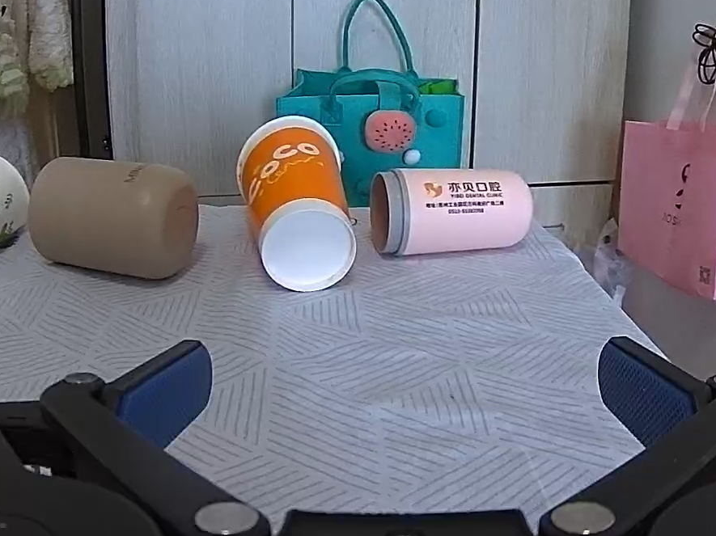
To place a cup beside the pink cup at pixel x=453, y=212 on the side away from the tan cup at pixel x=115, y=217, should it go left or right of the pink cup at pixel x=453, y=212 in the image?
[1] right [2] left

1

Facing the camera, which way do I nudge the tan cup at pixel x=115, y=217 so it gets nearer the orange cup at pixel x=297, y=205, my left or right?
[1] right [2] left

2

If you scanned the image starting at its right edge, which would you reach last, the orange cup at pixel x=297, y=205 or the pink cup at pixel x=453, y=212?
[1] the pink cup [2] the orange cup

2

